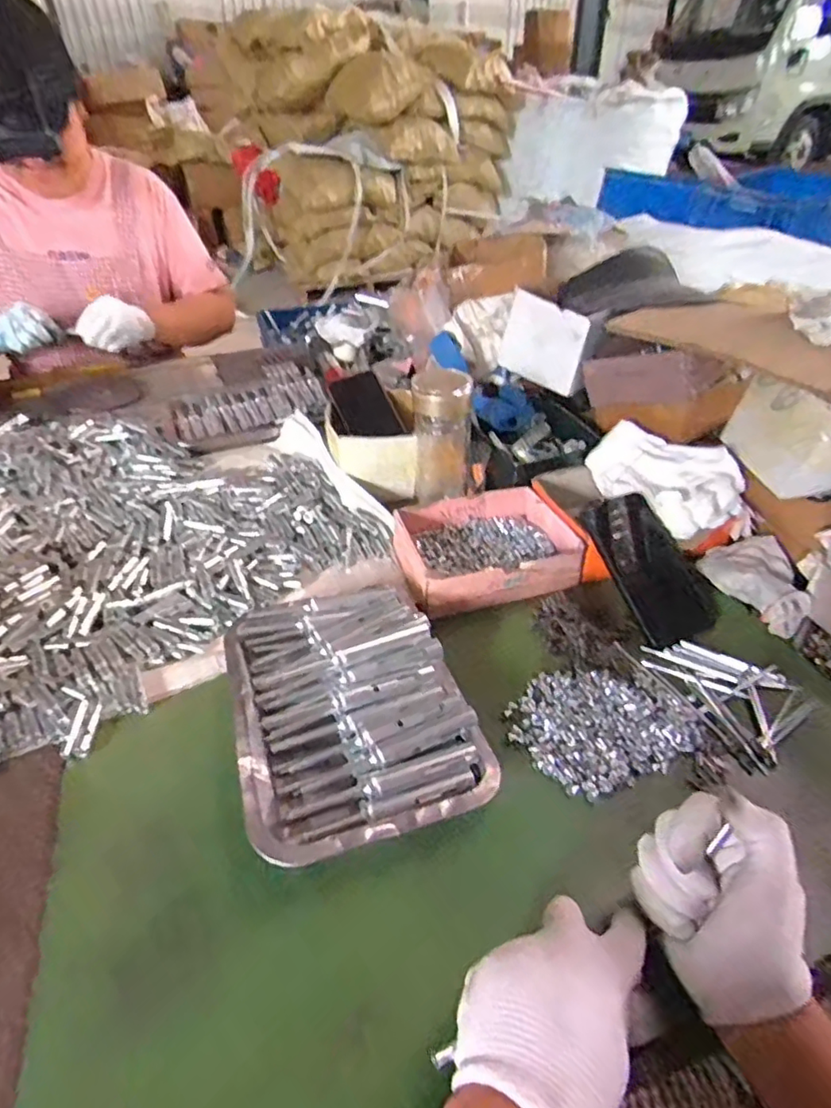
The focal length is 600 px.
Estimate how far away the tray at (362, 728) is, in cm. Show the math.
Opposite edges: (245, 830), (491, 748)
True size ≈ 21.9 cm
Apparent size = √((491 - 245)² + (830 - 748)²) = 259 px
Depth = focal length · true size / apparent size = 600 · 21.9 / 259 = 50.7 cm
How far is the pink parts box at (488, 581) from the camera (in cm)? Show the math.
Opposite edges: (402, 571), (576, 534)
True size ≈ 19.9 cm
Apparent size = √((576 - 402)² + (571 - 534)²) = 178 px
Depth = focal length · true size / apparent size = 600 · 19.9 / 178 = 67.1 cm
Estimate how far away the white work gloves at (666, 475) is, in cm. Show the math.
Opposite edges: (584, 464), (745, 507)
True size ≈ 18.7 cm
Apparent size = √((745 - 584)² + (507 - 464)²) = 167 px
Depth = focal length · true size / apparent size = 600 · 18.7 / 167 = 67.2 cm
